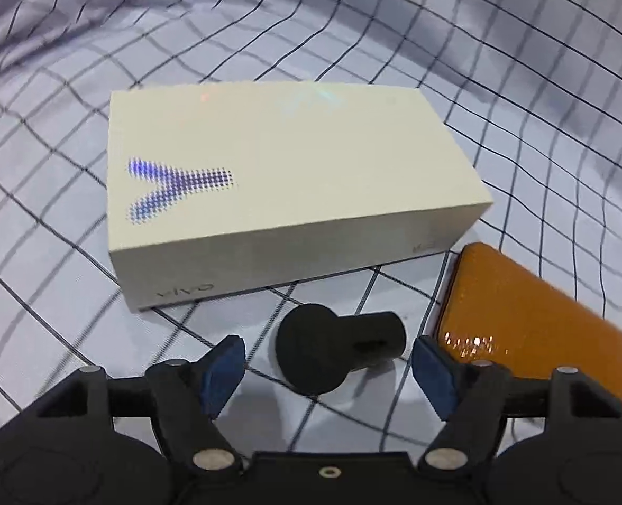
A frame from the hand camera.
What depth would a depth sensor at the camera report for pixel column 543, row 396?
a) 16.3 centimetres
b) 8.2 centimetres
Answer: b)
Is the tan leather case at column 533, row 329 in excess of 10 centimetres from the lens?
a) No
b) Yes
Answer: b)
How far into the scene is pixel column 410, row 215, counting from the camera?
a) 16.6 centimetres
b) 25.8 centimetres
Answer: a)
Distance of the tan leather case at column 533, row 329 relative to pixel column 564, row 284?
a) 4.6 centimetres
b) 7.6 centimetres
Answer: b)
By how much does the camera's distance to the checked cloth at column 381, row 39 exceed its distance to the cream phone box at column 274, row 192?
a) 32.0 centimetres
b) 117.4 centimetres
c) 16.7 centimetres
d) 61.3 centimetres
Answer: c)
